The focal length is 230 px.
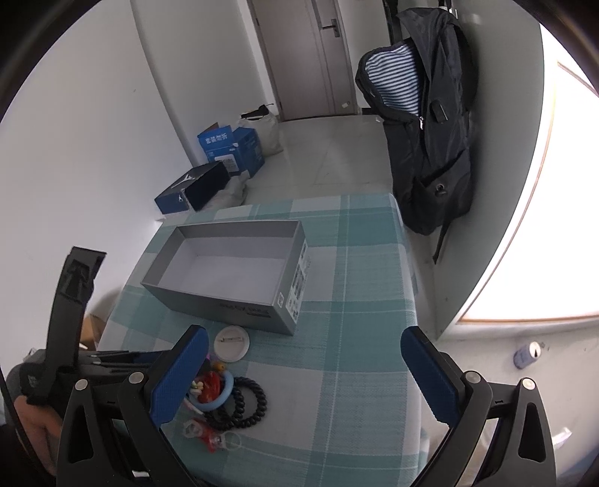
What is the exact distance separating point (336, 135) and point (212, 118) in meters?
0.952

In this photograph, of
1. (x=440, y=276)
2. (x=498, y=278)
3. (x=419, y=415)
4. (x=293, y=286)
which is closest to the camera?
(x=419, y=415)

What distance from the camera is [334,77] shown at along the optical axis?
5.657 ft

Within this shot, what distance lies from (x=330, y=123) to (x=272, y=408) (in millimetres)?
2209

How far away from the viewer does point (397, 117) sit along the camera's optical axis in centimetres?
30.7

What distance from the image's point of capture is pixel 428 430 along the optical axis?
1.328ft

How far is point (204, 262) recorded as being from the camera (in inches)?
12.04

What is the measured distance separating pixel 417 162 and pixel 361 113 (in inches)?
82.50

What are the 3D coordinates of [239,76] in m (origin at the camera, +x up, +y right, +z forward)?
(1.594, -0.582, 1.474)

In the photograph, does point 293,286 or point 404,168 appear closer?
point 293,286

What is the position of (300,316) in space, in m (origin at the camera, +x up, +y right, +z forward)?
(-0.057, -0.006, 0.229)

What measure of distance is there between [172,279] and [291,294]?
0.581 feet

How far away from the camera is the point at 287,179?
1.279m

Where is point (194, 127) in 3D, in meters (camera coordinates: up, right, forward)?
(0.846, -0.714, 1.177)

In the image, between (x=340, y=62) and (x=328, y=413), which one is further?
(x=340, y=62)

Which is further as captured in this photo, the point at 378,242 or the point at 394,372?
the point at 378,242

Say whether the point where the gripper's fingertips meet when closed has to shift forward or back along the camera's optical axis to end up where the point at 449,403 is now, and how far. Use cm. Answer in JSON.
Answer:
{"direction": "back", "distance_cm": 7.4}

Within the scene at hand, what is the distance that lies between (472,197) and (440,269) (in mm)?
291

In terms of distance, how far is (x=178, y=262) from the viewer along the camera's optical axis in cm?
28.3

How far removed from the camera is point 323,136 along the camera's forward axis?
1658 mm

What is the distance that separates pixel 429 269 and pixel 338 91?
2068 millimetres

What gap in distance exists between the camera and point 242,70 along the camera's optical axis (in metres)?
1.493

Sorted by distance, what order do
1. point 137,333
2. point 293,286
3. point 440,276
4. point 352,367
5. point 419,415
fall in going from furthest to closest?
point 440,276
point 137,333
point 293,286
point 352,367
point 419,415

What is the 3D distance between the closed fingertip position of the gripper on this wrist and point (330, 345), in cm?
8.7

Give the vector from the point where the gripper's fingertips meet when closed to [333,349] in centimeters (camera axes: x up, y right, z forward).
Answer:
(-4.5, 2.4, 7.0)

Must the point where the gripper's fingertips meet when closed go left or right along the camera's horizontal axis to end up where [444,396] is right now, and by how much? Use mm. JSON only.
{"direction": "right", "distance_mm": 48}

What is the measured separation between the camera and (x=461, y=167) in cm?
30.7
